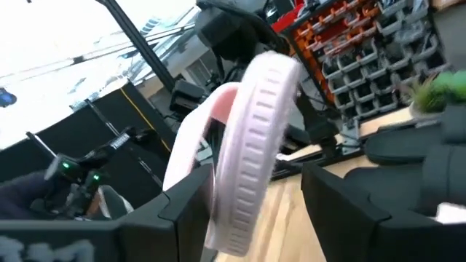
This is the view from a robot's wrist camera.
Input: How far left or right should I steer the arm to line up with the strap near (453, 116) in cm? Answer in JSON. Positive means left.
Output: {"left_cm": -29.7}
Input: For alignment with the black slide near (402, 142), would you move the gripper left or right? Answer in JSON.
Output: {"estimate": "right"}
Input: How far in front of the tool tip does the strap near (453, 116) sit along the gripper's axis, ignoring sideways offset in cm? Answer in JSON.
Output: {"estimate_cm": 21.9}
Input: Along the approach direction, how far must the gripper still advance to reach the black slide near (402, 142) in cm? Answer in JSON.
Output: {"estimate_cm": 25.3}
